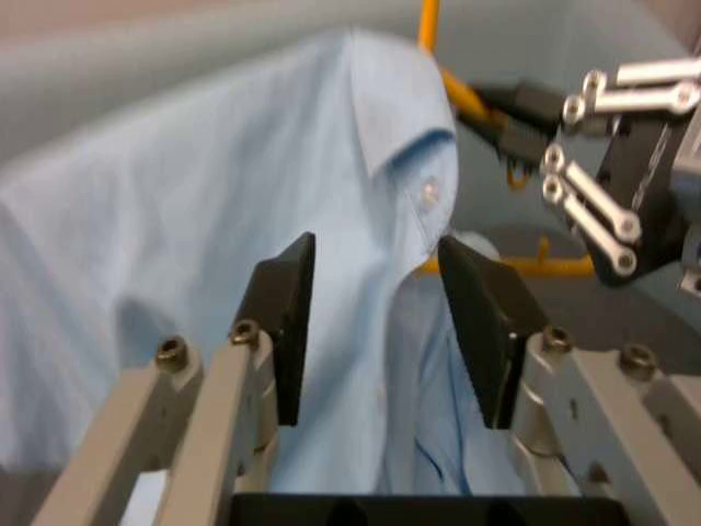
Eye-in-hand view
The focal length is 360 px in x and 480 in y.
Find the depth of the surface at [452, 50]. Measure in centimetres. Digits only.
59.9
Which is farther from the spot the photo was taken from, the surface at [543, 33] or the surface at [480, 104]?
surface at [543, 33]
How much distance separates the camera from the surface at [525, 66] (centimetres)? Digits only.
64.1
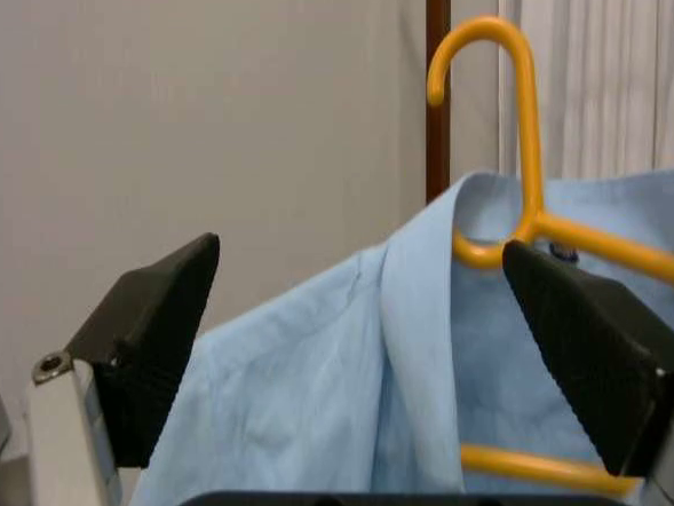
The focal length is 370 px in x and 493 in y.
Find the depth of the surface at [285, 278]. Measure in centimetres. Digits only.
67.0
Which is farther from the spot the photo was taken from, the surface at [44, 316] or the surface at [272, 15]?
surface at [272, 15]
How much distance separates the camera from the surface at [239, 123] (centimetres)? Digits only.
60.9
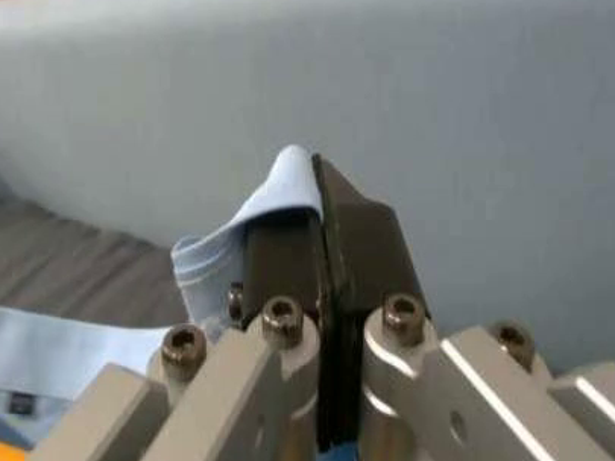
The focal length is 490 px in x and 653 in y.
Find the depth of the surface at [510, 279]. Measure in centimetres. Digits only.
59.7
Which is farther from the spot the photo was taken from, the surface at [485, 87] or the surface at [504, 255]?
surface at [504, 255]
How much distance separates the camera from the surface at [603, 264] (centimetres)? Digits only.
52.7
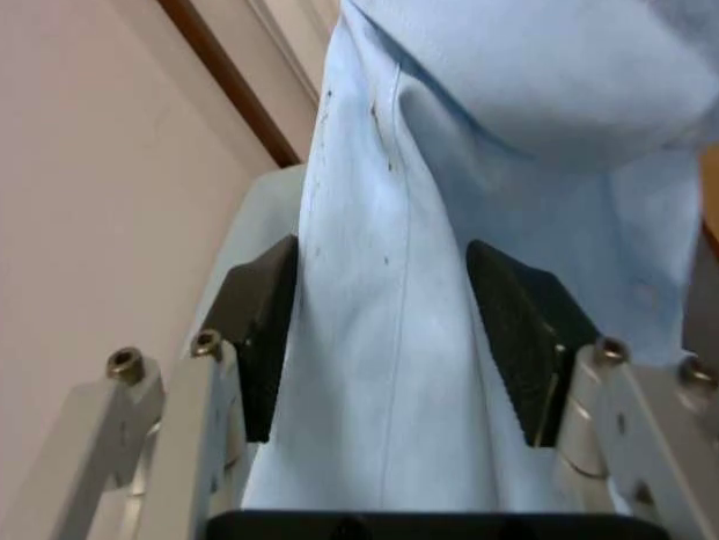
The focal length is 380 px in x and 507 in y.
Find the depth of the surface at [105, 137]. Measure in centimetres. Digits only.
60.8
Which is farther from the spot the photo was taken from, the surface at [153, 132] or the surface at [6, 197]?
surface at [153, 132]
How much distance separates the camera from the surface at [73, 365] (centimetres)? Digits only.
51.2
